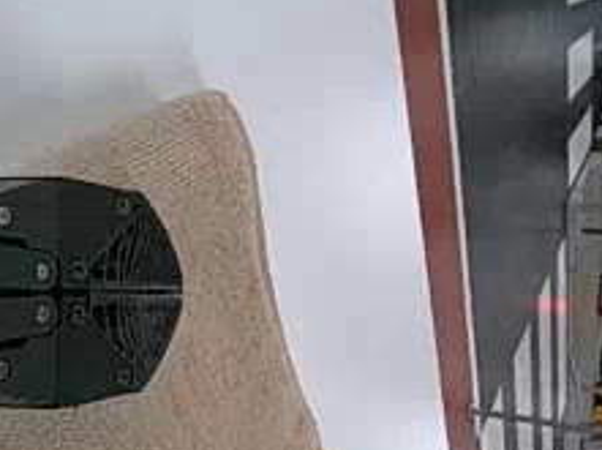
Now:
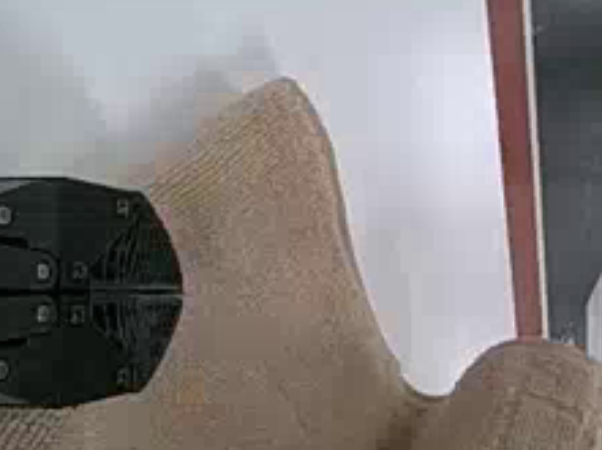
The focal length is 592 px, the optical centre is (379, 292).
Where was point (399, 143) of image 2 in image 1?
[310, 164]
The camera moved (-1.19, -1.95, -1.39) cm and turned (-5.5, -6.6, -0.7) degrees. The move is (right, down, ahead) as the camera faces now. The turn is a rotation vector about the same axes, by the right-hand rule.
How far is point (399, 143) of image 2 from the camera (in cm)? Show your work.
Match in image 1: (310, 164)
Lens distortion: small
Corrected for the turn = (310, 164) rotated by (5.5, 6.6, 0.7) degrees = (380, 104)
Parallax in y = 104 − 143 = -39 px
Pixels from centre = 104 − 292 = -188 px
Depth = (focal length × move down − pixels from centre × move ahead) ÷ parallax = (592 × (-1.95) − (-188) × (-1.39)) ÷ (-39) = (-1154.4 − 261.32) ÷ (-39) = -1415.72 ÷ (-39) = 36.3 cm
